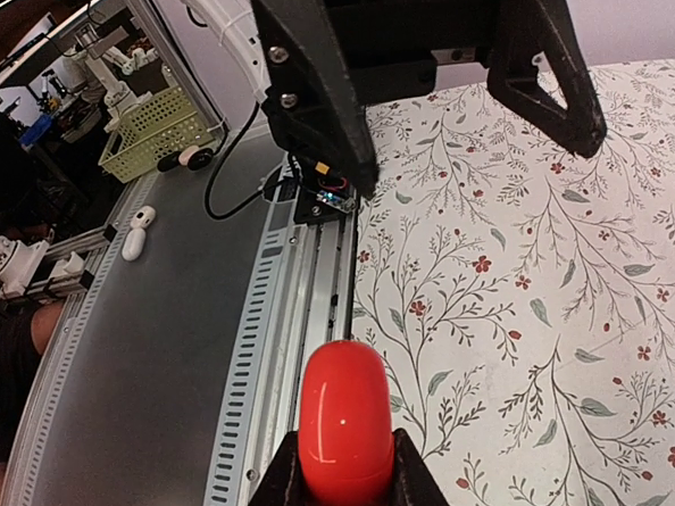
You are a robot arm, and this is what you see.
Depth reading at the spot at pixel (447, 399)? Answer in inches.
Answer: 11.7
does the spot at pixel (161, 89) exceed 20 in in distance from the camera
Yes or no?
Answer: yes
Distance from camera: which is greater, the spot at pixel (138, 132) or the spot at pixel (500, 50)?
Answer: spot at pixel (138, 132)
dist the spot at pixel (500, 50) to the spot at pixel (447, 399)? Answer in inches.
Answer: 10.3
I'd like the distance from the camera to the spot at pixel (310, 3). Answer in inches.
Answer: 4.0
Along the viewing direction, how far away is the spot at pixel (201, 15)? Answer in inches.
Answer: 15.1
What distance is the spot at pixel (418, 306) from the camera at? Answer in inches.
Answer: 14.2
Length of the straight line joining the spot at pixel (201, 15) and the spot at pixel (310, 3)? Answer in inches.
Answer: 15.0
